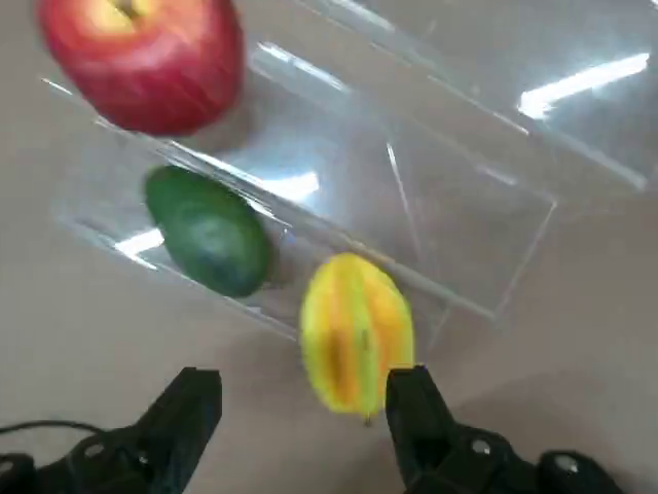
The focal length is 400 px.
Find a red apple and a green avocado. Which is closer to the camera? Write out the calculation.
Red apple: at (144, 61), depth: about 14.7 cm
Green avocado: at (208, 232), depth: about 22.9 cm
Compare the depths: 14.7 < 22.9
Answer: red apple
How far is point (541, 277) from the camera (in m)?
0.33
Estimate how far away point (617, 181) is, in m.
0.33
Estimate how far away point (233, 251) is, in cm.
23.4
